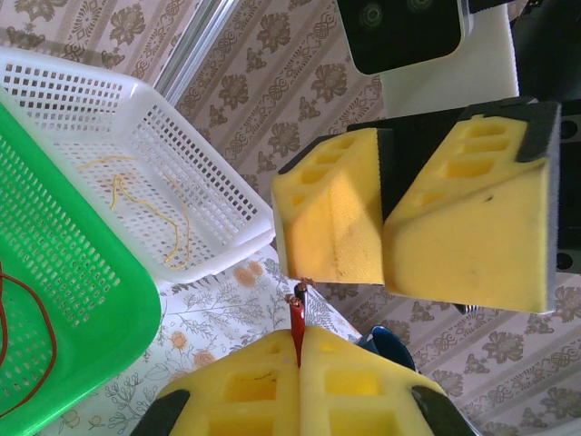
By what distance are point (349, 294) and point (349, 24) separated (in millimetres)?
630

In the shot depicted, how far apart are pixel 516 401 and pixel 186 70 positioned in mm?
897

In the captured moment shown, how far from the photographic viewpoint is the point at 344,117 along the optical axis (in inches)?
25.21

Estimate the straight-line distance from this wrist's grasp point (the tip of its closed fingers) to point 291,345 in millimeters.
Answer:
14

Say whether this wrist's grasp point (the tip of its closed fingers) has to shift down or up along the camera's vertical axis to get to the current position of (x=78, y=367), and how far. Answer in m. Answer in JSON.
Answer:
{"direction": "down", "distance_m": 0.093}

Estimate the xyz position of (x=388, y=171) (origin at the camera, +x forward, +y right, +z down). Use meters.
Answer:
(0.135, 0.036, -0.018)

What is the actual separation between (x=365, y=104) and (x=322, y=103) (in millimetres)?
78

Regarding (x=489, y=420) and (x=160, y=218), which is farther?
(x=489, y=420)

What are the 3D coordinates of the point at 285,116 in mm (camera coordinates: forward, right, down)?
(677, -16, -195)

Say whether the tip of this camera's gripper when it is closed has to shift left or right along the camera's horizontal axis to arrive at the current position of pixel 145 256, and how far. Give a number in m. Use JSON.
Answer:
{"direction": "left", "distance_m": 0.133}

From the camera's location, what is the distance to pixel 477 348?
65.3 centimetres

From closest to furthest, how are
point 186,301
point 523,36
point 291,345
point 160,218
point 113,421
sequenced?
point 291,345 < point 523,36 < point 113,421 < point 186,301 < point 160,218

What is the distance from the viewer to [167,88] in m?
0.714

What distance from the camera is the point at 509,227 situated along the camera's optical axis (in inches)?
2.72

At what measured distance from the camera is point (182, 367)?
0.377 meters

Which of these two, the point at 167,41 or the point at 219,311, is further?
the point at 167,41

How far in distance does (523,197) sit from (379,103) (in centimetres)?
59.1

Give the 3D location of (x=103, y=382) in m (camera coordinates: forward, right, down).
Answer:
(0.227, -0.124, 0.107)

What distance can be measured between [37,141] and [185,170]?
0.247 meters

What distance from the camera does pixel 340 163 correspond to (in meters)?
0.108

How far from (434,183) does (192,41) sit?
2.354 ft

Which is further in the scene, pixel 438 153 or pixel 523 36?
pixel 523 36

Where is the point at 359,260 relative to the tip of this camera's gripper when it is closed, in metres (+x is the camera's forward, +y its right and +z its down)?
(0.020, 0.019, -0.021)

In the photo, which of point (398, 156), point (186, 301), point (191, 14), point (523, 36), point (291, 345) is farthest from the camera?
point (191, 14)

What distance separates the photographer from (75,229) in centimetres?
31.2

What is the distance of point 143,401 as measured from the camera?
0.327 m

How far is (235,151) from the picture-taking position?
72.9cm
